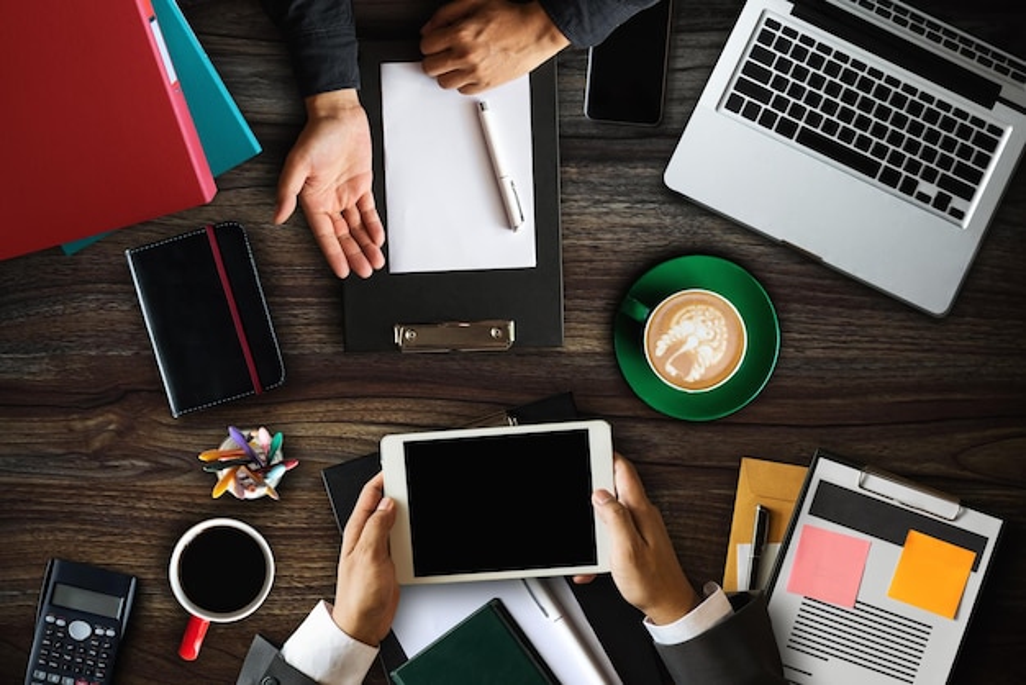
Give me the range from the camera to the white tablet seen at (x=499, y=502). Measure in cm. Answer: 134.6 centimetres
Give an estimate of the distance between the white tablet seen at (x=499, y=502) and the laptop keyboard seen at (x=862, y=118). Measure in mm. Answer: 496 millimetres
